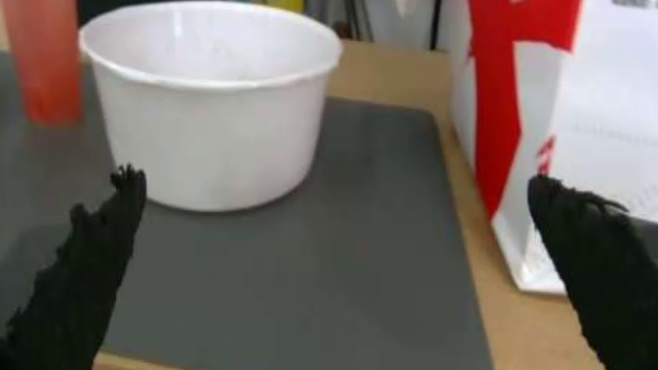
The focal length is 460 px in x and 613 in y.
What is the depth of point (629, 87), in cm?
28.8
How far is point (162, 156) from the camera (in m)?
0.36
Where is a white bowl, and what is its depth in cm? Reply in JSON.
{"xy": [211, 88], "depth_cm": 32.2}
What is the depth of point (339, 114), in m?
0.57
